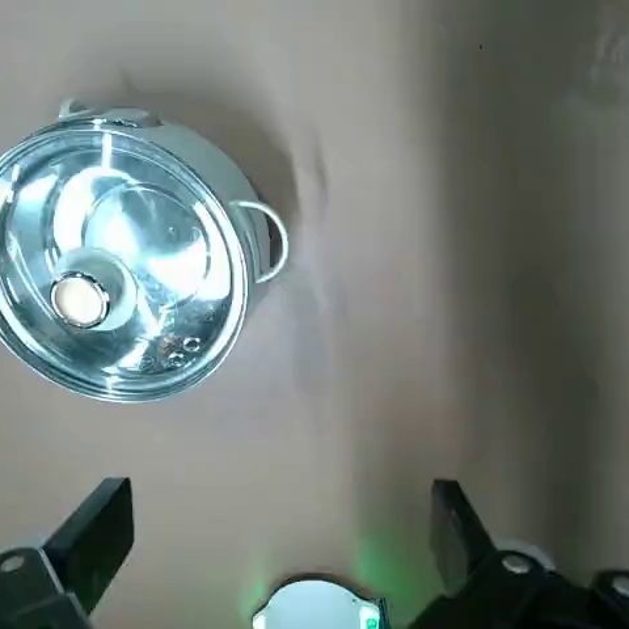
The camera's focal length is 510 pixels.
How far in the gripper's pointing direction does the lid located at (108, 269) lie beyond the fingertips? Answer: 245 mm
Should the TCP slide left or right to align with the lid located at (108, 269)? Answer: Left
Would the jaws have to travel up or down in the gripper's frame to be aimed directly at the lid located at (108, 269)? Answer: Up
